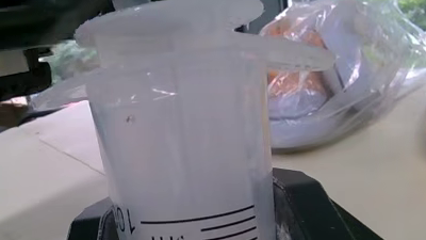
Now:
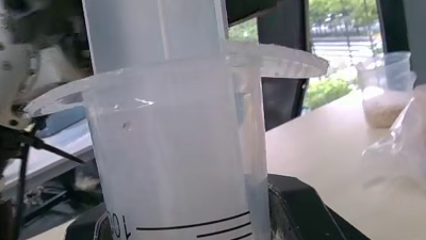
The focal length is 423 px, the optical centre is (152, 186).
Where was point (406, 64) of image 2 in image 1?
hidden
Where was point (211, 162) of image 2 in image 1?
moved
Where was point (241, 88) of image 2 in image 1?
moved
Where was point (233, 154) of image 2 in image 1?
moved
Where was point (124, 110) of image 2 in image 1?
moved
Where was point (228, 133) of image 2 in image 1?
moved
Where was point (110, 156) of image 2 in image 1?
moved
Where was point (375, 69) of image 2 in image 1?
hidden
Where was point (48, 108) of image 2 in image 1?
moved
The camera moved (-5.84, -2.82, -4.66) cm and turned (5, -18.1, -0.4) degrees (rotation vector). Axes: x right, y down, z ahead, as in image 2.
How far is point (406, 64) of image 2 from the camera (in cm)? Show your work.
Same point in image 1: hidden, so can't triangulate
Depth ~ 54.4 cm
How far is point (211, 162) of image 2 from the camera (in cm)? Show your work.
Same point in image 1: it moved, so can't triangulate
Depth ~ 7.3 cm
